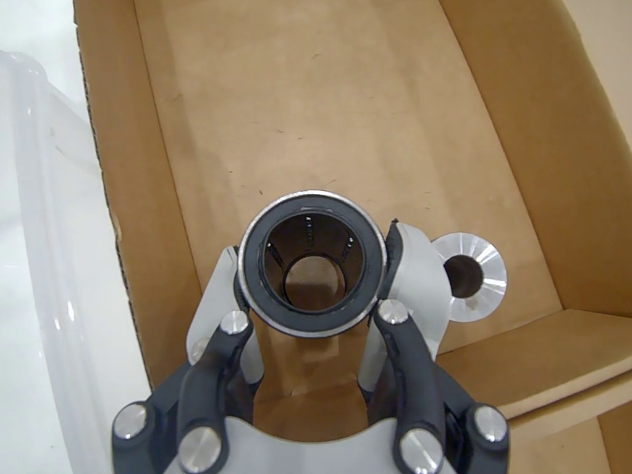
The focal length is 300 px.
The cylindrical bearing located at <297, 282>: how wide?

Around 5.2cm.

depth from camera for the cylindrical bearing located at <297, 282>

Around 17.1cm.

